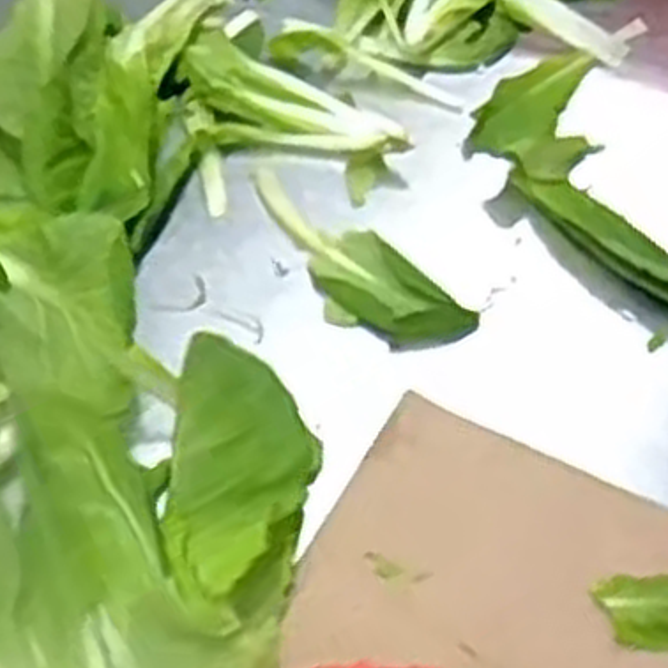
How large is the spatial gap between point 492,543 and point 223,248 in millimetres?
189

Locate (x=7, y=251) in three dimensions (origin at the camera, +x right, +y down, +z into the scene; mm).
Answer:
(-142, -36, 588)

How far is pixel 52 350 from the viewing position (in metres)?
0.575

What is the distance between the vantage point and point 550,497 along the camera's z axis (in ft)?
1.792

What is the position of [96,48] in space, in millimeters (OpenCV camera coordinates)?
(-115, -138, 660)

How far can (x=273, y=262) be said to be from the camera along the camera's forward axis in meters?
0.619

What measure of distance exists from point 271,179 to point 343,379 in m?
0.117

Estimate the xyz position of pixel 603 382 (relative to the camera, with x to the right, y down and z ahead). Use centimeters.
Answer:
(11.6, 2.1, 58.3)

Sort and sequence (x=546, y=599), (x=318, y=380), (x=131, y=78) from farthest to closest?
(x=131, y=78)
(x=318, y=380)
(x=546, y=599)

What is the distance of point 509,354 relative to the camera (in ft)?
1.934

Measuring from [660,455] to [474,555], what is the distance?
9.3 cm

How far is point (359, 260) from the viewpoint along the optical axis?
0.615 meters

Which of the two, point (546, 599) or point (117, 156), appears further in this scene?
point (117, 156)

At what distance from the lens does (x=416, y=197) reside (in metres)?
0.646

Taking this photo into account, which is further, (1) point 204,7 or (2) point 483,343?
(1) point 204,7

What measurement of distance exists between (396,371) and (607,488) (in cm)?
10.2

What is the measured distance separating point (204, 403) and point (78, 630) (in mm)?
107

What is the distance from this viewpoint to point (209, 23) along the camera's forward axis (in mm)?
704

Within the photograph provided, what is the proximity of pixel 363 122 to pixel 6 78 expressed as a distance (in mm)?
170

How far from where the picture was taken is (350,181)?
647 millimetres

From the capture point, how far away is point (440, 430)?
0.566 meters

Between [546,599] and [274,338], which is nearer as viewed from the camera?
[546,599]

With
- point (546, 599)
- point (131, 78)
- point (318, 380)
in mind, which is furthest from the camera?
point (131, 78)
